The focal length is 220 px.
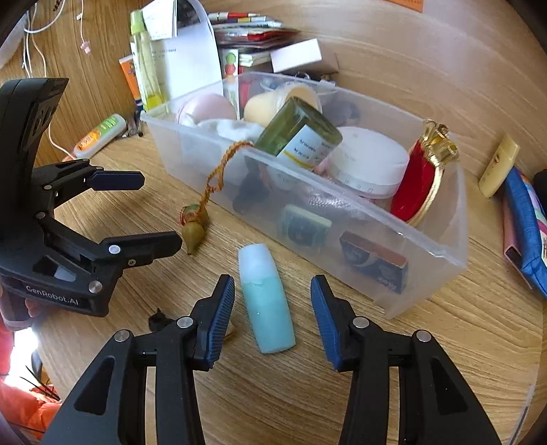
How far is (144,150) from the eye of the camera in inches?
10.08

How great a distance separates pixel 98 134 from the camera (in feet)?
0.855

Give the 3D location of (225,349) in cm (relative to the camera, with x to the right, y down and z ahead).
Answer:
(-2.9, 7.7, 11.4)

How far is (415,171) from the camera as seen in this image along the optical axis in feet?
0.438

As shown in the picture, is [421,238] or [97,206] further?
[97,206]

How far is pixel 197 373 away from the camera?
0.336 ft

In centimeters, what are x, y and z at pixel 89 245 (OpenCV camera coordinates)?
(-9.7, 1.1, 8.4)

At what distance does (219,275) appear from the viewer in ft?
0.477

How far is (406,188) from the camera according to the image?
14.3 centimetres

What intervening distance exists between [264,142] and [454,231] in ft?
0.387

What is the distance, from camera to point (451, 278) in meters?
0.069

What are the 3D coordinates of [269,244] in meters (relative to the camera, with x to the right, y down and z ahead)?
(-0.003, 0.017, 0.162)

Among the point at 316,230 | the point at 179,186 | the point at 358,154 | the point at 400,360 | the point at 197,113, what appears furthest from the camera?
the point at 179,186

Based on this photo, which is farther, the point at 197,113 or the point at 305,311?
the point at 197,113

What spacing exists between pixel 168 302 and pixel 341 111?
0.242m

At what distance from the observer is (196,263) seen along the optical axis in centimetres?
15.2

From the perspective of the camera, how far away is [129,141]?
0.278 metres

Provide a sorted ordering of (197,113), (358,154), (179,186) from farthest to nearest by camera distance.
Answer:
1. (179,186)
2. (197,113)
3. (358,154)

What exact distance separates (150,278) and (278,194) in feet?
0.374

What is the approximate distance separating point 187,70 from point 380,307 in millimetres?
378

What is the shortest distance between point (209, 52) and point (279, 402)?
0.361 m

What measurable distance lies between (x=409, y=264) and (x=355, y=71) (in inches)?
11.98
